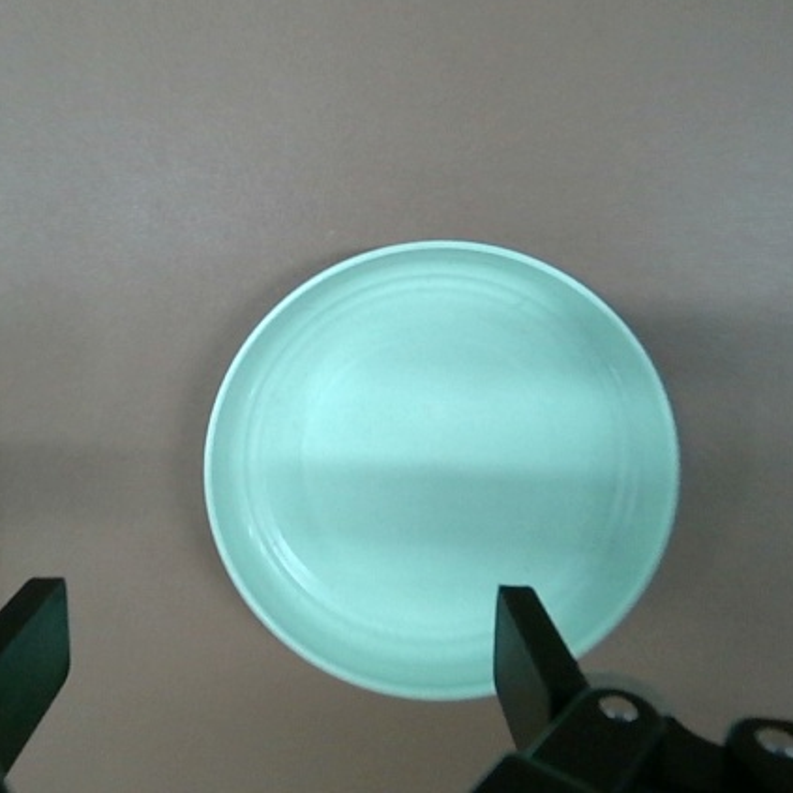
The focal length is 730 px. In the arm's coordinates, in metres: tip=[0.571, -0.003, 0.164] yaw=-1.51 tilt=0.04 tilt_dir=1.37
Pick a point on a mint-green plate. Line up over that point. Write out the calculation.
Mint-green plate: at (441, 428)
Spot straight below the gripper: (318, 460)
Error right in the picture ~ 0.055 m
Error up in the picture ~ 0.014 m
Picture right, in the arm's axes = (cos(yaw), sin(yaw)) = (cos(-1.51), sin(-1.51)) = (0.061, -0.998)
Picture up, in the arm's axes = (-sin(yaw), cos(yaw)) = (0.998, 0.061)
Move = error right * picture right + error up * picture up = 0.055 * (0.061, -0.998) + 0.014 * (0.998, 0.061) = (0.017, -0.054) m
Target = tip + move = (0.571, -0.003) + (0.017, -0.054) = (0.588, -0.057) m
Length of the move = sqrt(0.017**2 + (-0.054)**2) = 0.057 m
Lined up already (within 0.02 m)? 0.057 >= 0.02, so no
